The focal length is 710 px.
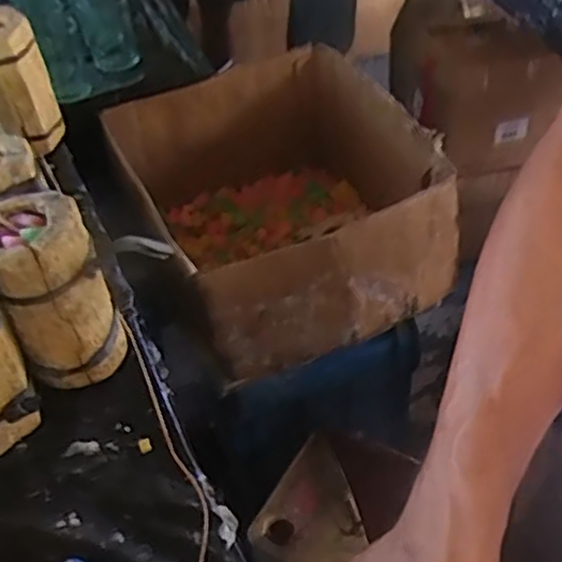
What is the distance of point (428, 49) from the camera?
1.585 metres

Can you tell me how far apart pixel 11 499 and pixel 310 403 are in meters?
0.556

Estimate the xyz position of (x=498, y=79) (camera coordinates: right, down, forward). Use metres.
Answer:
(0.465, -0.426, 1.543)

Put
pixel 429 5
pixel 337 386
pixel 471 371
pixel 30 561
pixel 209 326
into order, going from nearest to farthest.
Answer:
pixel 471 371, pixel 30 561, pixel 209 326, pixel 337 386, pixel 429 5

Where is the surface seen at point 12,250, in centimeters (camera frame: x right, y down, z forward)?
(-20.8, -2.2, 56.5)

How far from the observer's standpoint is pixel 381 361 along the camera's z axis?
1.077 m

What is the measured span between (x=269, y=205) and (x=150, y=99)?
0.270 m

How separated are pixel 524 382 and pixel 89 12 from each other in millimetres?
961

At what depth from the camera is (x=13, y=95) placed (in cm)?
87.3

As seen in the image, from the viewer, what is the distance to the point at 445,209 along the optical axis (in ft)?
2.956

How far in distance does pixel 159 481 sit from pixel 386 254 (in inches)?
16.84

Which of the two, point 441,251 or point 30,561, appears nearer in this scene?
point 30,561

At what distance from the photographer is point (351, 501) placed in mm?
1012

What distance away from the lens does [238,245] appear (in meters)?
1.177

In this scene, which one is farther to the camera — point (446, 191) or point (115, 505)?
point (446, 191)

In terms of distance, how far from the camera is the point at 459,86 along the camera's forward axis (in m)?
1.547

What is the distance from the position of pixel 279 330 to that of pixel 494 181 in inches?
41.23

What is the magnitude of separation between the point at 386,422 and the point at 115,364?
0.625 m

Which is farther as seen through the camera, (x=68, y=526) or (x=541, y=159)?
(x=68, y=526)

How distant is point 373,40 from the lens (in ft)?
8.211

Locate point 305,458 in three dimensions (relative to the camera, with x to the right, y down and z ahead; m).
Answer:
(0.037, 0.274, 1.074)

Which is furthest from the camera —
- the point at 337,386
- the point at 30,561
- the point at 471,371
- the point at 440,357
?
the point at 440,357

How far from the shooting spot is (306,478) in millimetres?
1050
